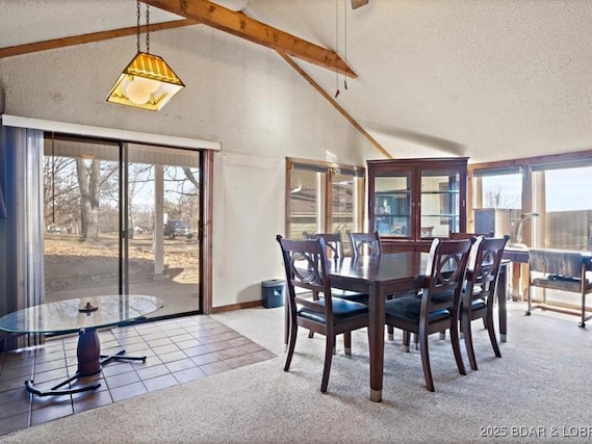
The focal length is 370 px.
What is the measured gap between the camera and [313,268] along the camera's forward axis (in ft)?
8.13

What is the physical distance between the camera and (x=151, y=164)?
4037 mm

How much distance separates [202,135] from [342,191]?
230 cm

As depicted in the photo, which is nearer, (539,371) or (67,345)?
(539,371)

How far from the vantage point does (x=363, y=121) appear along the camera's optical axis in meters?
5.40

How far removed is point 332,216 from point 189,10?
316cm

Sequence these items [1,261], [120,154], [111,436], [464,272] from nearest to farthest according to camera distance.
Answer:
[111,436]
[464,272]
[1,261]
[120,154]

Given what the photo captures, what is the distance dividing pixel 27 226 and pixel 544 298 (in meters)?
5.71

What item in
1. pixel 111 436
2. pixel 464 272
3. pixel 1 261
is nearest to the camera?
pixel 111 436

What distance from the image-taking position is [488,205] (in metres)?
5.24

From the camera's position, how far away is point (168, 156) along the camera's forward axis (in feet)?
13.6

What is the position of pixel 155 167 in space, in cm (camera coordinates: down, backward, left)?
(-60, -407, 156)

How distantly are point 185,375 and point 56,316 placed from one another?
0.96 m

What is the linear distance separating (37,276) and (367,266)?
286 centimetres

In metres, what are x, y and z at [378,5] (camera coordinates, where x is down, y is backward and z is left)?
(-1.99, -3.36, -0.75)

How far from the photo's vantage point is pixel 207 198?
4256mm

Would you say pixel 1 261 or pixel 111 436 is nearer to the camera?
pixel 111 436

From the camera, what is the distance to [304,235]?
5.09 metres

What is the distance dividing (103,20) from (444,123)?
3.82 metres

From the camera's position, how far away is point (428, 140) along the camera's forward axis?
5.08 meters

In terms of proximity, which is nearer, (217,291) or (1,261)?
(1,261)

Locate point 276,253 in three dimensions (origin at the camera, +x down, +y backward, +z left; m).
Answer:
(0.41, -4.84, 0.26)

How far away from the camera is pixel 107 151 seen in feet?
12.3
